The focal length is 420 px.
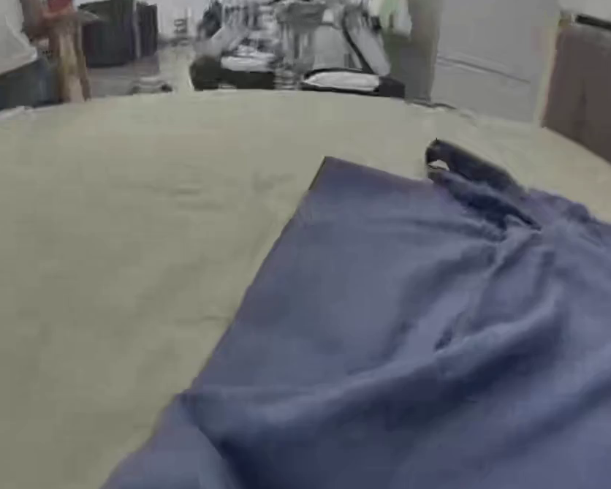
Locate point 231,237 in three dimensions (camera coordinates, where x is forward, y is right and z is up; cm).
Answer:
(28.3, -5.0, 0.6)

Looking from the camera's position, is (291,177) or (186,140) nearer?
(291,177)

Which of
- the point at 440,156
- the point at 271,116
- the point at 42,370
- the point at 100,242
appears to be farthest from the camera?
the point at 271,116

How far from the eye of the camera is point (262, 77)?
341.9 centimetres

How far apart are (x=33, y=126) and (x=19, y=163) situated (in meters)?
0.264

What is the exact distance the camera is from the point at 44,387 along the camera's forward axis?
14.8 centimetres

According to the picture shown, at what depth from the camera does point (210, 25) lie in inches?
139.29

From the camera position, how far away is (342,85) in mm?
2778

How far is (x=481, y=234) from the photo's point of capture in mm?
328

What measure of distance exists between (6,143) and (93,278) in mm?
489

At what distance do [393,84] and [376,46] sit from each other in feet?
0.992

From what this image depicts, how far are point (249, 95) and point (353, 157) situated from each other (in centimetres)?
45.6

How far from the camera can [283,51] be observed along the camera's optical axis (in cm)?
372.5

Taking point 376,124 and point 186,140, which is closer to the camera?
point 186,140

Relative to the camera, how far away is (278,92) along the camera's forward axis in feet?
3.015

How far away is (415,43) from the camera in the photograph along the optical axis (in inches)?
125.58

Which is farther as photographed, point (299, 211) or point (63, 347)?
point (299, 211)

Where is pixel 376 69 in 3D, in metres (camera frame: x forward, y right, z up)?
(2.896, 0.543, 1.269)

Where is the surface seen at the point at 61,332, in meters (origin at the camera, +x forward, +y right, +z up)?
(0.181, -0.123, -0.041)

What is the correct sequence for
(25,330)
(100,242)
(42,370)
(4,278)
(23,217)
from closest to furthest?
(42,370) < (25,330) < (4,278) < (100,242) < (23,217)

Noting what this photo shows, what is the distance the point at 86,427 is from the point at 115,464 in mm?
23

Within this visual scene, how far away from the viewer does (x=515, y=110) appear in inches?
121.89

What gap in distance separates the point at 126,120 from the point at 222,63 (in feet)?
9.870
